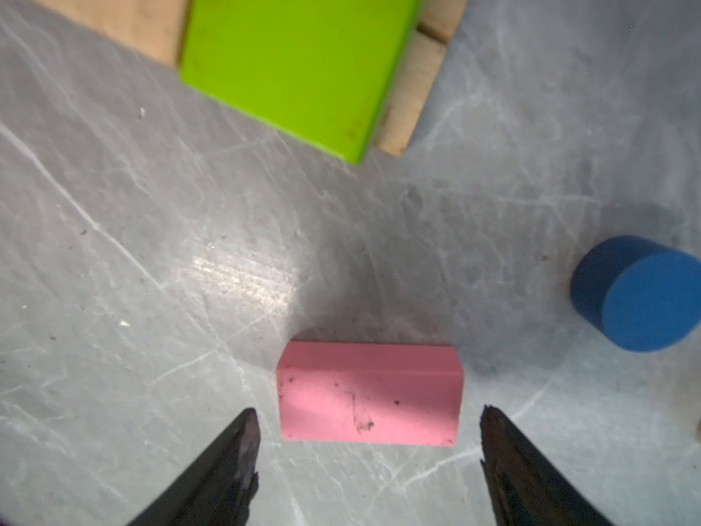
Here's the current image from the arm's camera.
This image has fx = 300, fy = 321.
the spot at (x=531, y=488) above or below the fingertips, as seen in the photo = below
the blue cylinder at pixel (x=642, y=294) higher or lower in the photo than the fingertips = higher
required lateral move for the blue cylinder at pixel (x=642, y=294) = right
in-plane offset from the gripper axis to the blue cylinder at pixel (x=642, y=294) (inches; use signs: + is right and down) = 3.0, -1.6
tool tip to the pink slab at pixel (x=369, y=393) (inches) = 0.3
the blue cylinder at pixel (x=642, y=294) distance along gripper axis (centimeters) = 0.7
